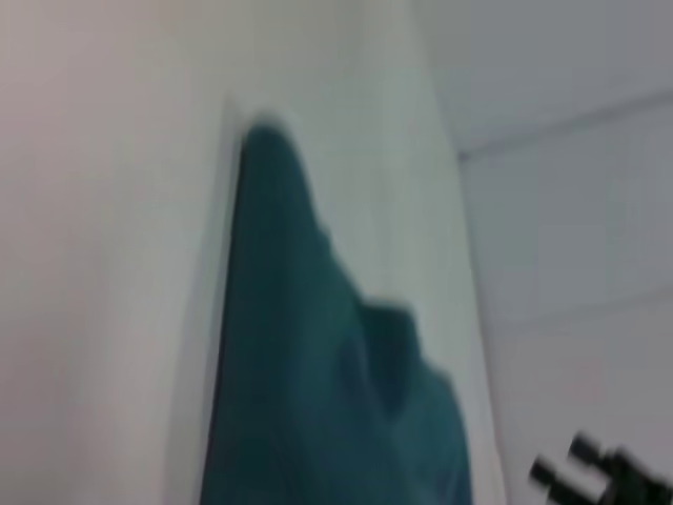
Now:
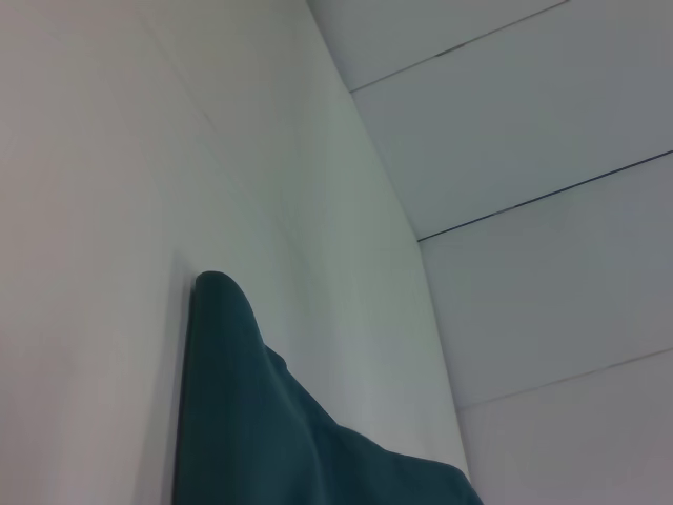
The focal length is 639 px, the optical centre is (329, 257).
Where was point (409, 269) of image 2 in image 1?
[448, 183]
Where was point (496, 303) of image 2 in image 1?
[534, 225]
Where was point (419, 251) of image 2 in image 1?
[457, 168]
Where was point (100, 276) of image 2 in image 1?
[154, 102]
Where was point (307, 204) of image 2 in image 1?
[356, 91]
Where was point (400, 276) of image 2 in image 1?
[439, 187]
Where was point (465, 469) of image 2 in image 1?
[486, 383]
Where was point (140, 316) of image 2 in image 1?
[192, 153]
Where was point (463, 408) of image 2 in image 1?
[489, 326]
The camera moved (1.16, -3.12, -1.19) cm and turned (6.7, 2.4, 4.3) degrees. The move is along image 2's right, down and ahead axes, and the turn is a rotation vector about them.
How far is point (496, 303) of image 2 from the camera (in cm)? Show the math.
Match in image 1: (534, 225)
Lens distortion: small
Corrected for the turn = (534, 225) rotated by (-6.7, -2.4, -4.3) degrees = (505, 286)
Disparity in y = 286 - 303 = -17 px
Pixels from centre = 286 - 257 = 29 px
Depth = (focal length * move down - pixels from centre * move ahead) / disparity = (639 * (-3.12) - 29 * (-1.19)) / (-17) = (-1993.68 - (-34.51)) / (-17) = -1959.17 / (-17) = 115.2 cm
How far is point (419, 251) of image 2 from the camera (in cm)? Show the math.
Match in image 1: (457, 168)
Lens distortion: small
Corrected for the turn = (457, 168) rotated by (-6.7, -2.4, -4.3) degrees = (424, 235)
Disparity in y = 235 - 251 = -16 px
Pixels from centre = 235 - 257 = -22 px
Depth = (focal length * move down - pixels from centre * move ahead) / disparity = (639 * (-3.12) - (-22) * (-1.19)) / (-16) = (-1993.68 - 26.18) / (-16) = -2019.86 / (-16) = 126.2 cm
